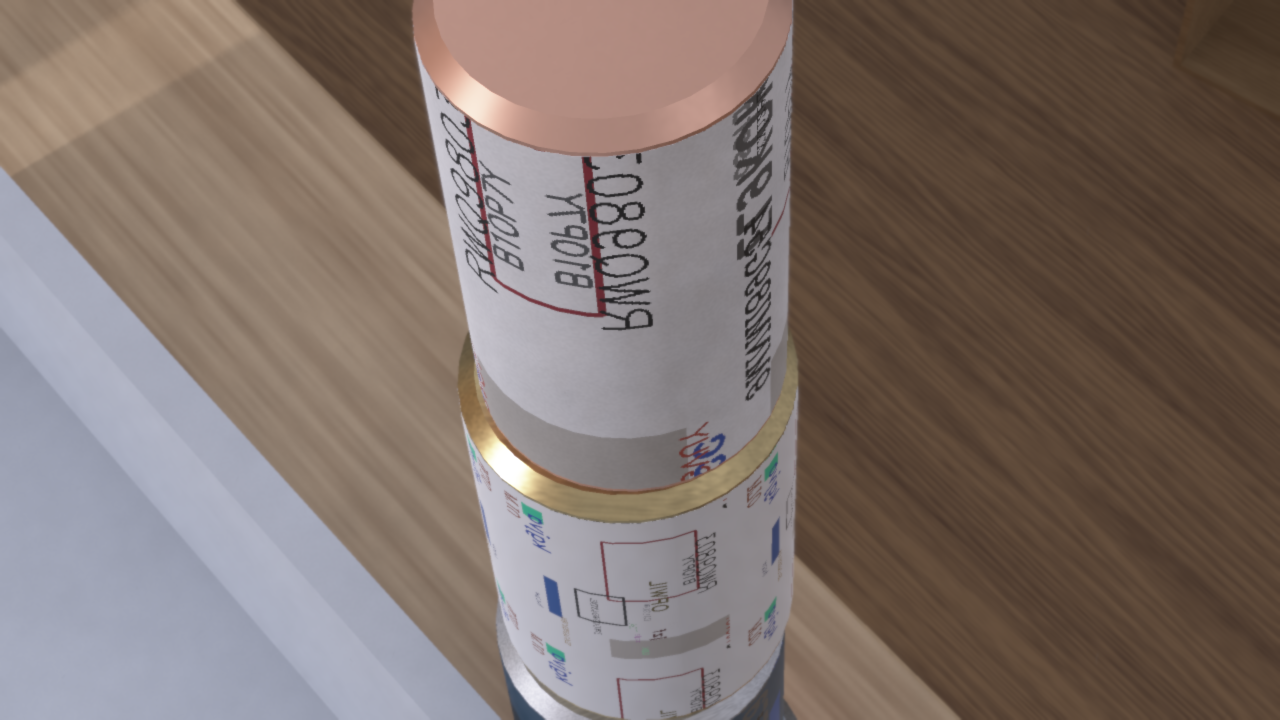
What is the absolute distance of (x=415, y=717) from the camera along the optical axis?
62.7cm

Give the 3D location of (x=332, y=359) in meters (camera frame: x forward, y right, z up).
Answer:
(0.817, -0.107, 0.000)

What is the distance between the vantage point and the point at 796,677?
744 millimetres

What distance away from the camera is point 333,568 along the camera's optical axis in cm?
63.7

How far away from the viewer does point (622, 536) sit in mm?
497

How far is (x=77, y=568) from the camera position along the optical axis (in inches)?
30.44

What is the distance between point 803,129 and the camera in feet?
6.502

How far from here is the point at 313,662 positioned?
2.336 ft

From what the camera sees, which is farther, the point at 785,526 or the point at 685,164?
the point at 785,526

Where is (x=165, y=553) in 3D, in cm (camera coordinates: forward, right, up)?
(77.5, -15.6, -6.4)

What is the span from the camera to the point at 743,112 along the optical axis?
39.7cm

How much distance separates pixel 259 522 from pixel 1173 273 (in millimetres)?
1356

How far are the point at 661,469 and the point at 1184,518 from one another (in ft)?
4.442

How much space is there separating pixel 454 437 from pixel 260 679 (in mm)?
107

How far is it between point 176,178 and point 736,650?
38.3 centimetres

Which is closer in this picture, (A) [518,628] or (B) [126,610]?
(A) [518,628]

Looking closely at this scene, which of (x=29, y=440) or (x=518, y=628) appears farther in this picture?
(x=29, y=440)
